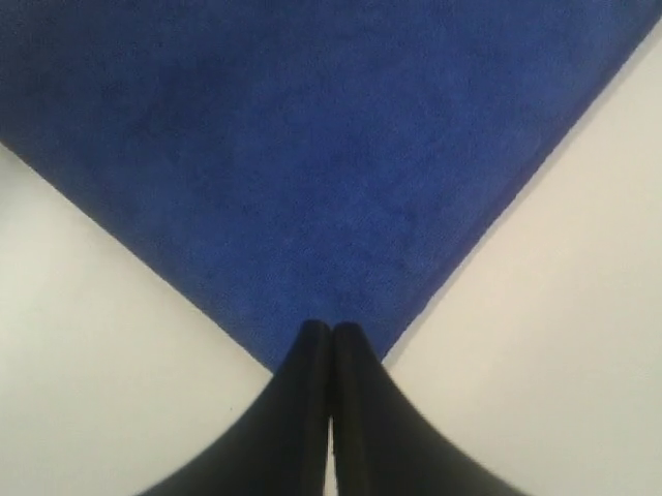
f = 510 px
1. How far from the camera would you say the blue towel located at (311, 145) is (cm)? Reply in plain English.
The distance from the camera to the blue towel located at (311, 145) is 22.7cm.
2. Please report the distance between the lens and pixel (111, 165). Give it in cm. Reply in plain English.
The camera depth at pixel (111, 165) is 23.8cm.
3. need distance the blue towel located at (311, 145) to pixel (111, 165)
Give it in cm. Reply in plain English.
The straight-line distance between the blue towel located at (311, 145) and pixel (111, 165) is 9.5cm.
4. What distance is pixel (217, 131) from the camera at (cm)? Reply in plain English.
The distance between the camera and pixel (217, 131) comes out to 23.3cm.
